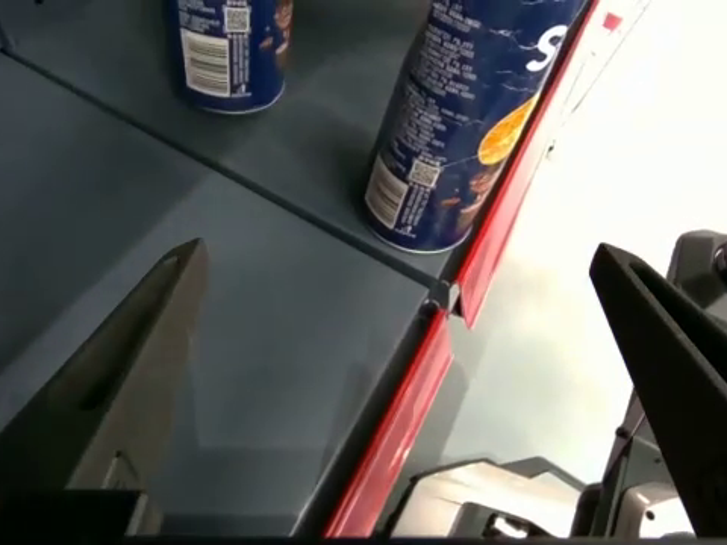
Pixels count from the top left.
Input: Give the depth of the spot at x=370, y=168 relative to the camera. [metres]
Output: 0.268 m
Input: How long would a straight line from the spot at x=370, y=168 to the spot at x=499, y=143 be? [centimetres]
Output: 7.8 cm
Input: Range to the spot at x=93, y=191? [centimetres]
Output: 25.0 cm
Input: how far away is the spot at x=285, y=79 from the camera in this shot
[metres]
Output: 0.324 m
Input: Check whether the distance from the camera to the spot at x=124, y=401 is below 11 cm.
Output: yes
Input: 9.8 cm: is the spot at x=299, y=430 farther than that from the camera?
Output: yes
